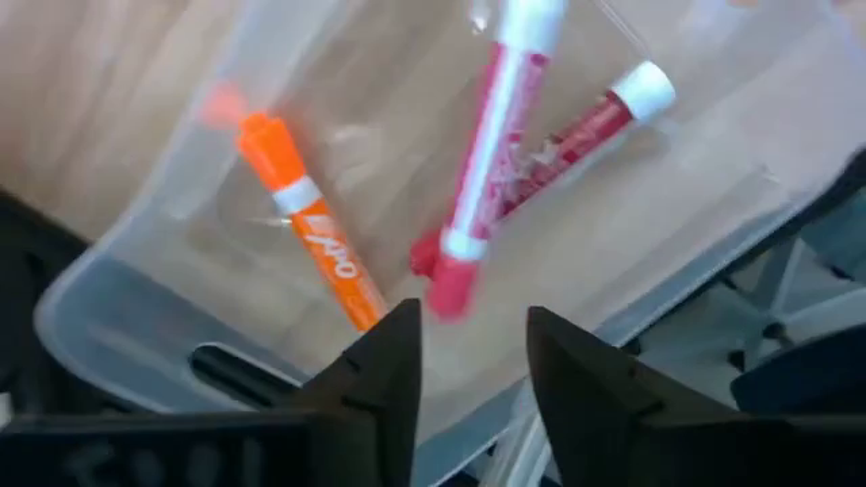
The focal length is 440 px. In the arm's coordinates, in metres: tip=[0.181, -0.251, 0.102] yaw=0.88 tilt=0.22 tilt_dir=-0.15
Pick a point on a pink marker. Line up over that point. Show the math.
Pink marker: at (486, 150)
Where the gripper would land: (436, 183)
Gap right in the picture ≈ 0.016 m
Gap up in the picture ≈ 0.022 m
Picture right, in the arm's axes = (cos(yaw), sin(yaw)) = (cos(0.88), sin(0.88)) = (0.637, 0.771)
Picture up, in the arm's axes = (-sin(yaw), cos(yaw)) = (-0.771, 0.637)
Move = gap right × picture right + gap up × picture up = 0.016 × (0.637, 0.771) + 0.022 × (-0.771, 0.637) = (-0.007, 0.026) m
New position = tip + move = (0.181, -0.251) + (-0.007, 0.026) = (0.174, -0.225) m
Length of the move = √((-0.007)² + 0.026²) = 0.027 m
Lined up to begin with (within 0.02 m)? 0.027 ≥ 0.02, so no
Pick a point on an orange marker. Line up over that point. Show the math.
Orange marker: at (309, 230)
Where the gripper would land: (436, 183)
Gap right in the picture ≈ -0.054 m
Gap up in the picture ≈ -0.011 m
Picture right, in the arm's axes = (cos(yaw), sin(yaw)) = (cos(0.88), sin(0.88)) = (0.637, 0.771)
Picture up, in the arm's axes = (-sin(yaw), cos(yaw)) = (-0.771, 0.637)
Move = gap right × picture right + gap up × picture up = -0.054 × (0.637, 0.771) + (-0.011) × (-0.771, 0.637) = (-0.026, -0.049) m
New position = tip + move = (0.181, -0.251) + (-0.026, -0.049) = (0.155, -0.300) m
Length of the move = √((-0.026)² + (-0.049)²) = 0.055 m
Lined up to begin with (within 0.02 m)? 0.055 ≥ 0.02, so no
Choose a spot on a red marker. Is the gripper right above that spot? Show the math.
Red marker: at (582, 129)
Where the gripper would land: (436, 183)
Gap right in the picture ≈ 0.054 m
Gap up in the picture ≈ 0.026 m
Picture right, in the arm's axes = (cos(yaw), sin(yaw)) = (cos(0.88), sin(0.88)) = (0.637, 0.771)
Picture up, in the arm's axes = (-sin(yaw), cos(yaw)) = (-0.771, 0.637)
Move = gap right × picture right + gap up × picture up = 0.054 × (0.637, 0.771) + 0.026 × (-0.771, 0.637) = (0.014, 0.058) m
New position = tip + move = (0.181, -0.251) + (0.014, 0.058) = (0.195, -0.193) m
Length of the move = √(0.014² + 0.058²) = 0.060 m
Lined up (within 0.02 m)? 0.060 ≥ 0.02, so no
